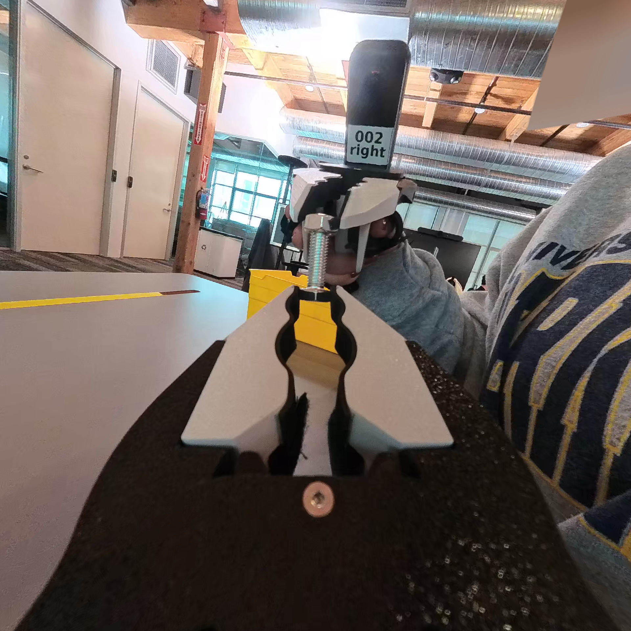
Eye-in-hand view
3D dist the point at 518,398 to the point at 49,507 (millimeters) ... 289
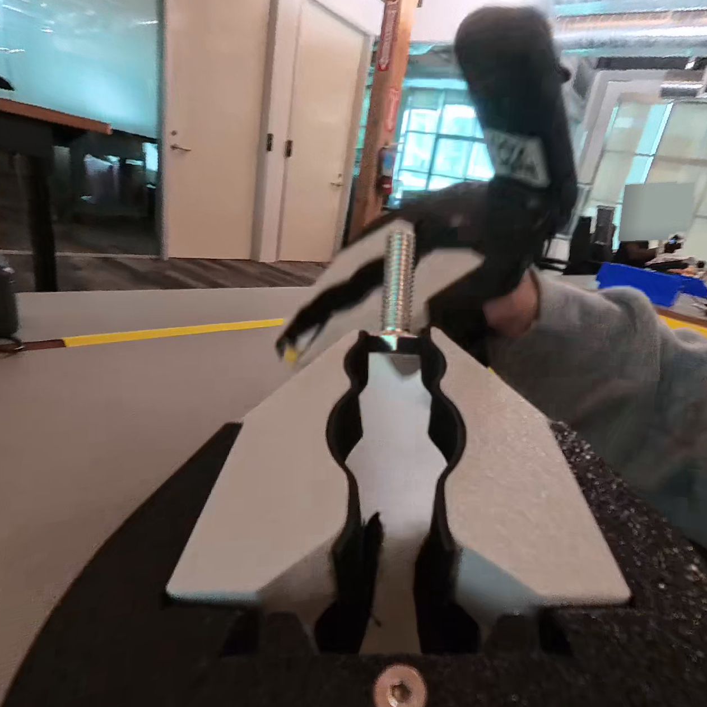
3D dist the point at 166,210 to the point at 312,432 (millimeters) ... 4450
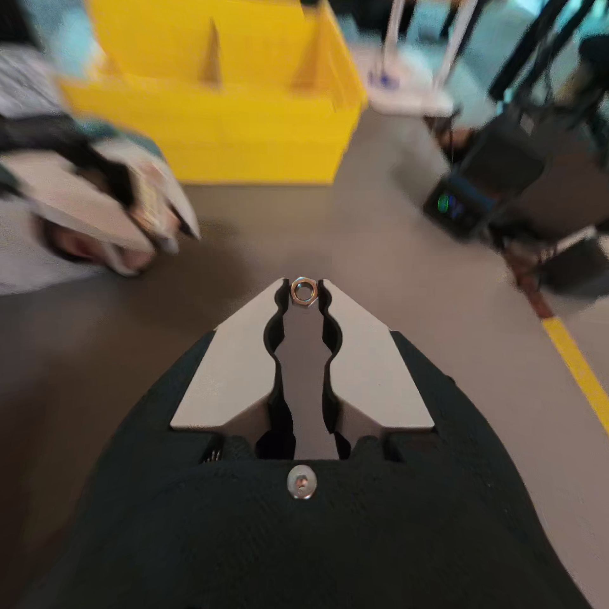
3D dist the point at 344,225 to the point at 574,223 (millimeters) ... 309
